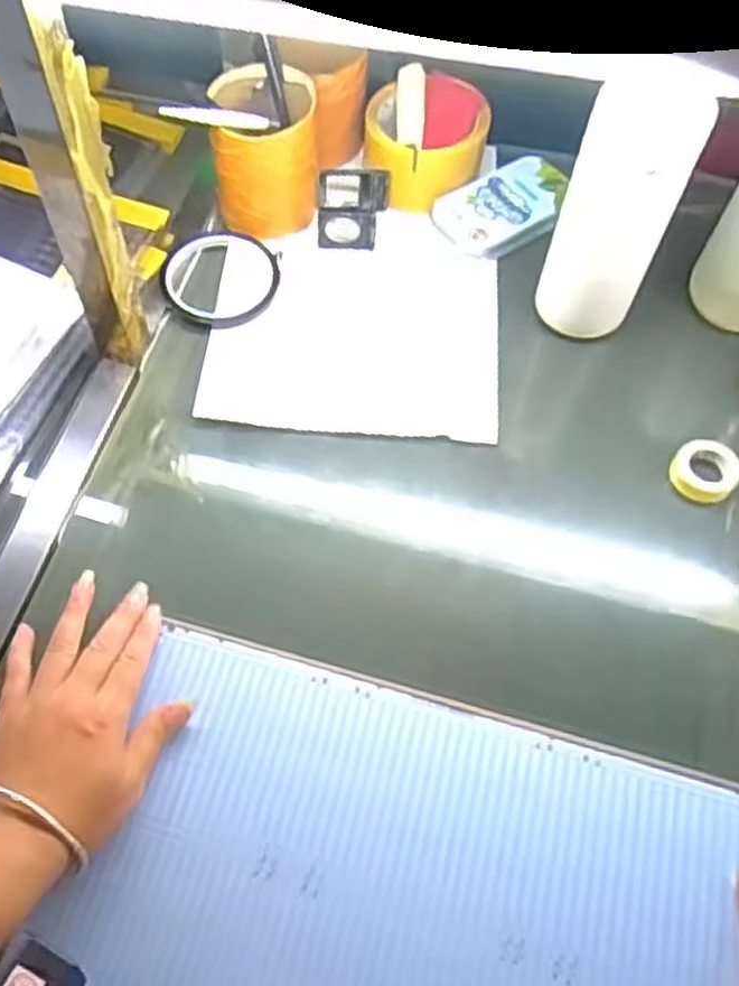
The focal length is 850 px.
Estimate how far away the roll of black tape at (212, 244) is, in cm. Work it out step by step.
Edges: (157, 279), (281, 279)
Real span ~ 9.7 cm
Span in pixels = 281 - 157 = 124 px
Depth = focal length * real span / span in pixels = 850 * 9.7 / 124 = 66.5 cm
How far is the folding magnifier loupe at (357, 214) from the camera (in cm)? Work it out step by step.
Edges: (352, 167), (352, 249)
Real span ~ 6.4 cm
Span in pixels = 249 - 167 = 82 px
Depth = focal length * real span / span in pixels = 850 * 6.4 / 82 = 66.3 cm
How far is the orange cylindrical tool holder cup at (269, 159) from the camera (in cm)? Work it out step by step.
Edges: (256, 64), (265, 240)
Real span ~ 13.7 cm
Span in pixels = sqrt((265 - 256)**2 + (240 - 64)**2) = 176 px
Depth = focal length * real span / span in pixels = 850 * 13.7 / 176 = 66.2 cm
